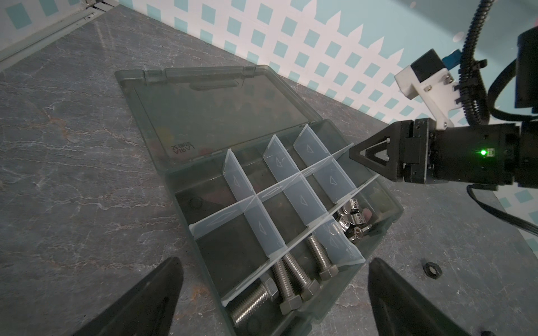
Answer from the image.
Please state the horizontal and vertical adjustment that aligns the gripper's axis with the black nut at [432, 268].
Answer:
right: 10.6 in and down: 8.0 in
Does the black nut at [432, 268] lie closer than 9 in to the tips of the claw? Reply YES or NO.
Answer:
NO
